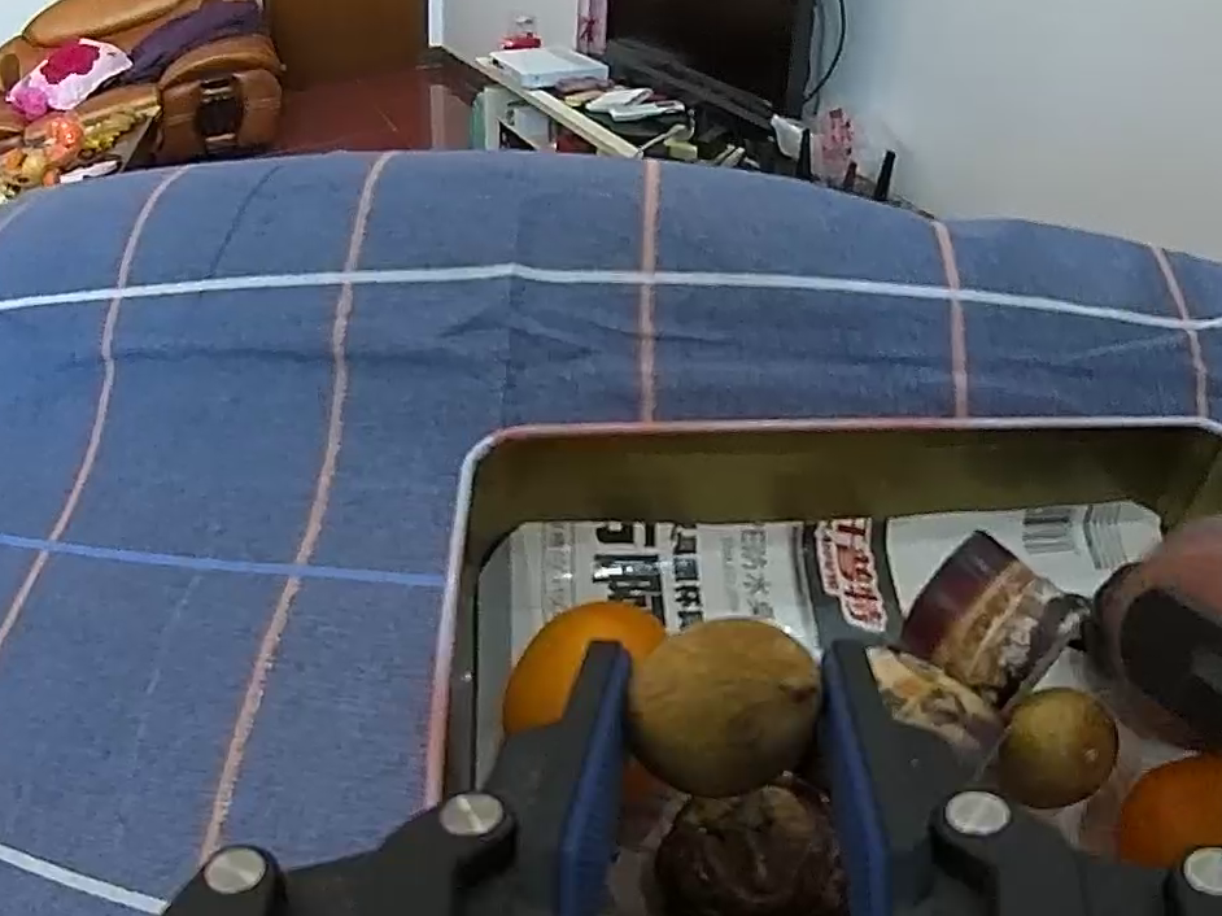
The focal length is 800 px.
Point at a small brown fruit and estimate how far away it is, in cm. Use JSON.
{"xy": [721, 715], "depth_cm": 10.2}
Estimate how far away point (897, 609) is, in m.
0.19
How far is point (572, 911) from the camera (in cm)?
6.8
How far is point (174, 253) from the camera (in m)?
0.21
